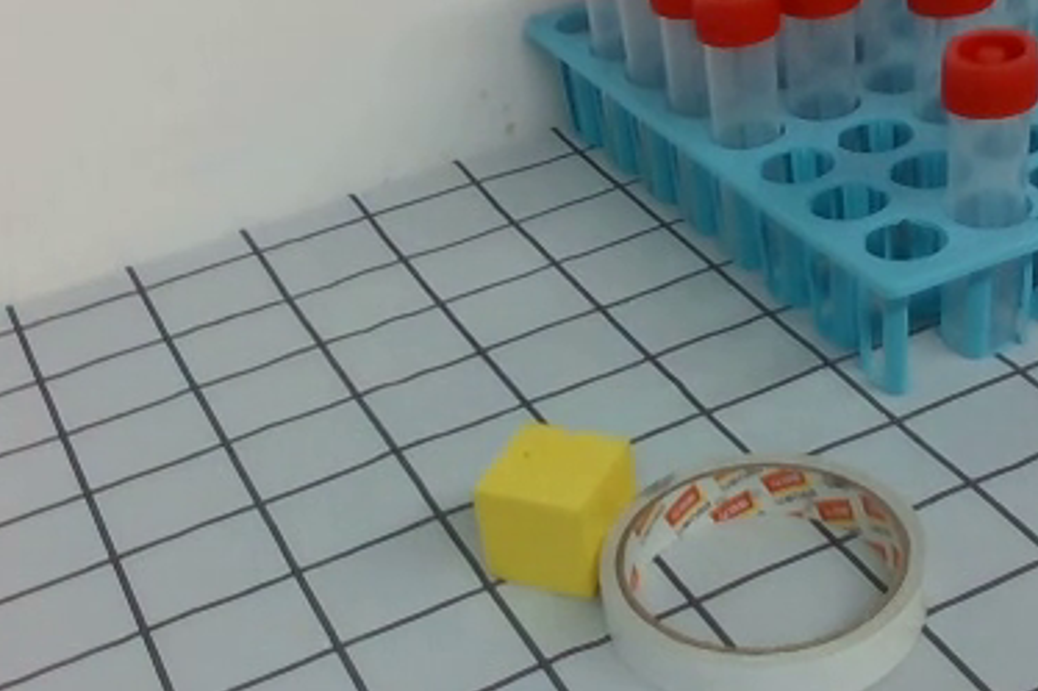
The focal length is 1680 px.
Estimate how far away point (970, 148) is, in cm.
53.0
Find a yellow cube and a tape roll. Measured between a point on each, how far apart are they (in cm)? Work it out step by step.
Yellow cube: pixel (556, 487), depth ≈ 48.1 cm
Tape roll: pixel (814, 672), depth ≈ 44.5 cm
Gap across the image ≈ 8.5 cm
Depth gap = 48.1 - 44.5 = 3.6 cm
Straight-line distance = √(gap across the image² + depth gap²) = √(8.5² + 3.6²) = 9.2 cm
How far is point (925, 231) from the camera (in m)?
0.56
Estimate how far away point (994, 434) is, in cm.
54.0
